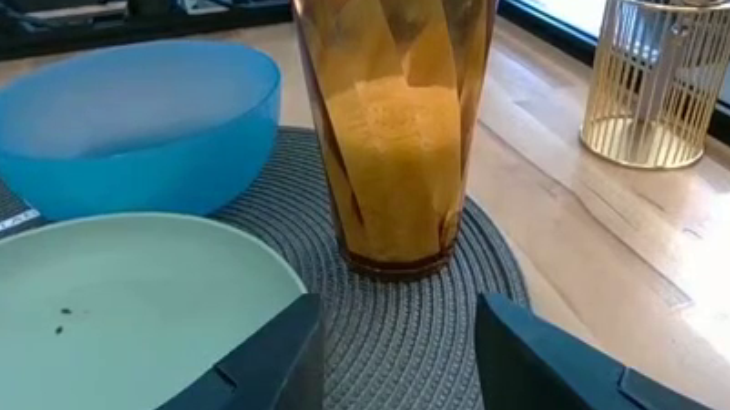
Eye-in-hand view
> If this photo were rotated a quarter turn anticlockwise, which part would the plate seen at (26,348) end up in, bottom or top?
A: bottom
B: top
A
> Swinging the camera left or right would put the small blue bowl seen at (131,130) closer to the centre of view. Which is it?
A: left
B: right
A
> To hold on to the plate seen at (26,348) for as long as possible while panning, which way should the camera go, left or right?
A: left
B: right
A
